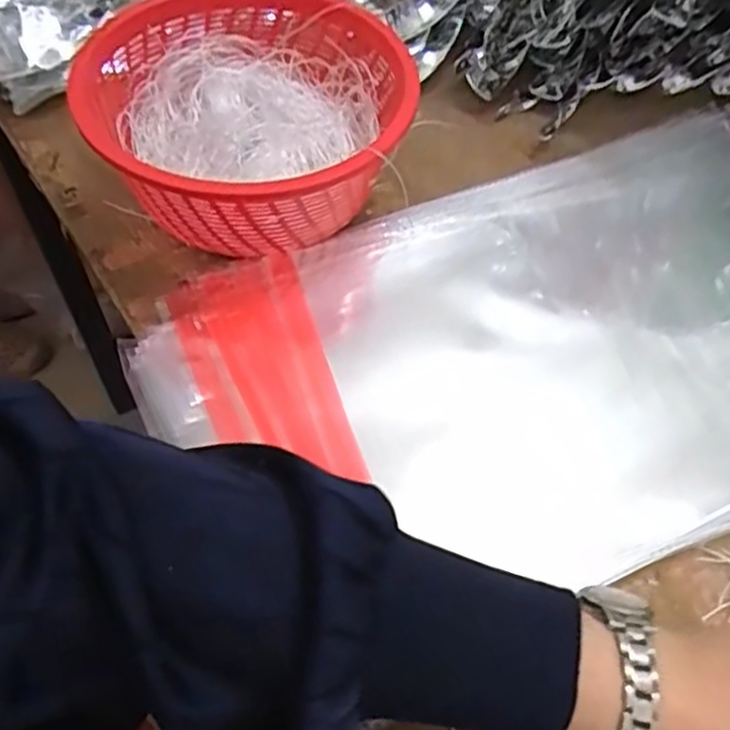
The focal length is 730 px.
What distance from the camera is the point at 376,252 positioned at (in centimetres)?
42.5

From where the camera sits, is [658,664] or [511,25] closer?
[658,664]

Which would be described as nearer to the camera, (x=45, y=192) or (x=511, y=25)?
(x=45, y=192)

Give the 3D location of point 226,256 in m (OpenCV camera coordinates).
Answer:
(-0.078, -0.059, 0.417)

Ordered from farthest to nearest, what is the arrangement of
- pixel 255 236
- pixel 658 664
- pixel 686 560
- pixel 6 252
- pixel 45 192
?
1. pixel 6 252
2. pixel 45 192
3. pixel 255 236
4. pixel 686 560
5. pixel 658 664

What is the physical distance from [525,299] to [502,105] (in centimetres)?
17.0

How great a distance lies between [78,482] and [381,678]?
121 mm

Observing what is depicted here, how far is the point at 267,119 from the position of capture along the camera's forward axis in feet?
1.448

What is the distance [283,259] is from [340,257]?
3.4 cm

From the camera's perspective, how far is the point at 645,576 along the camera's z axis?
33.3cm

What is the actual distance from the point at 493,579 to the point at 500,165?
0.316 m

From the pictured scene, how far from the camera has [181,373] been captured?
38.1cm

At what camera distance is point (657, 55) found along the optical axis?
54.5cm

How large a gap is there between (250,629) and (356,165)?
0.759 feet

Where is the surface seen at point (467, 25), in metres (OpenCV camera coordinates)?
(0.070, -0.231, 0.532)

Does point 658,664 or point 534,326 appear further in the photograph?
point 534,326

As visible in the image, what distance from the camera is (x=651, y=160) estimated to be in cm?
47.7

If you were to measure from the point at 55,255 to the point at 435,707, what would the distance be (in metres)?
1.162

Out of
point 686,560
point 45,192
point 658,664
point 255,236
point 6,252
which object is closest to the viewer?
point 658,664

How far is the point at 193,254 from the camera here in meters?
0.420

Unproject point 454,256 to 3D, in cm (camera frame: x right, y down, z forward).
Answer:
(5.1, -6.0, 42.7)

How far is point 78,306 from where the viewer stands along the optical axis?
4.149ft
